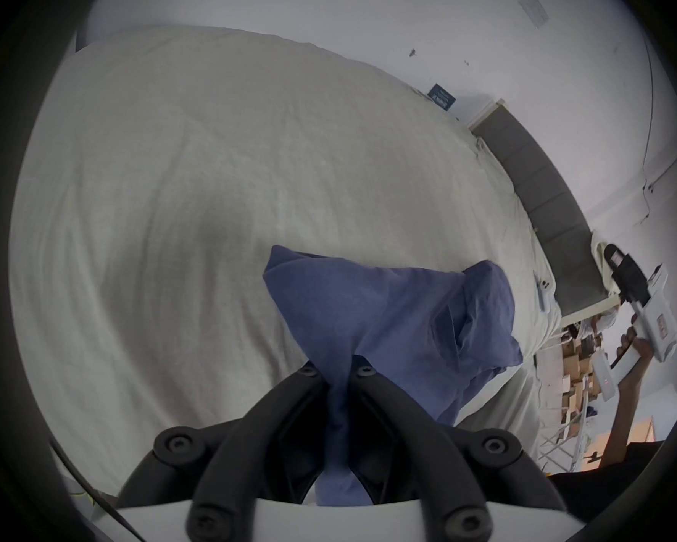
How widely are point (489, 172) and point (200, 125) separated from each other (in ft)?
3.17

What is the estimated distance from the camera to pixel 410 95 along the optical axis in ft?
2.18

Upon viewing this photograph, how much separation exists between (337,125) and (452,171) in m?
0.34

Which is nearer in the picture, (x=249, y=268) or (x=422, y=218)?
(x=249, y=268)

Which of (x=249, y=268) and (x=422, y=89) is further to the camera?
(x=422, y=89)

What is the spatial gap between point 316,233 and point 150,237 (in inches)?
6.08

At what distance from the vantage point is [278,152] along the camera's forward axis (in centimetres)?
22.2

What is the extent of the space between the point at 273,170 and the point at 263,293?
13.4cm

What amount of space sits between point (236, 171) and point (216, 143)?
0.165ft

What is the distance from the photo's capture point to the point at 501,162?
81.9 centimetres

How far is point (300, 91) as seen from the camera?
0.30 meters

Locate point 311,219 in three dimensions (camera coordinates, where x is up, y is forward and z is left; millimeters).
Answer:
(52, 213, 27)

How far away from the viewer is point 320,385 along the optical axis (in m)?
0.08

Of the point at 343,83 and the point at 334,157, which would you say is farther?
the point at 343,83

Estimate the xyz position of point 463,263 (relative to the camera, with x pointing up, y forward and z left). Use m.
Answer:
(0.012, 0.336, -0.217)

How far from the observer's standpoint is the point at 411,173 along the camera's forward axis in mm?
352

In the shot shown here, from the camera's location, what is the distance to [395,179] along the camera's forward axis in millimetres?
315

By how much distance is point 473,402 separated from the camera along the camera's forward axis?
260mm

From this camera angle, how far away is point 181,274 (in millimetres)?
139

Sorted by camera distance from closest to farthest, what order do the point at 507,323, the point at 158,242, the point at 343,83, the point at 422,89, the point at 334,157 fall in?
1. the point at 158,242
2. the point at 334,157
3. the point at 507,323
4. the point at 343,83
5. the point at 422,89

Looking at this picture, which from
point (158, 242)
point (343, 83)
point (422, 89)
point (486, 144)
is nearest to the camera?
point (158, 242)

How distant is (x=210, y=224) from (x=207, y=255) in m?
0.03

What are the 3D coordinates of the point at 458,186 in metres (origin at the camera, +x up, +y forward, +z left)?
(0.205, 0.450, -0.292)
